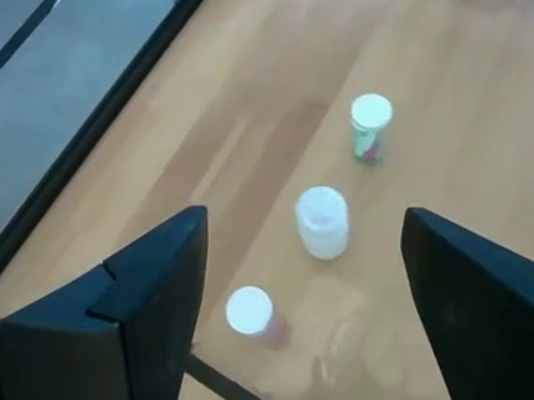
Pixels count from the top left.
> If this photo were turned upside down, would the white cap at (249, 309) show up to the right or left of the small bottle at (369, 105)? Format: JSON
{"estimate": "right"}
> Facing the camera, which way do I nudge the small bottle at (369, 105) so it gets nearer the white cap at (249, 309), my right or left? Format: JSON
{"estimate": "right"}
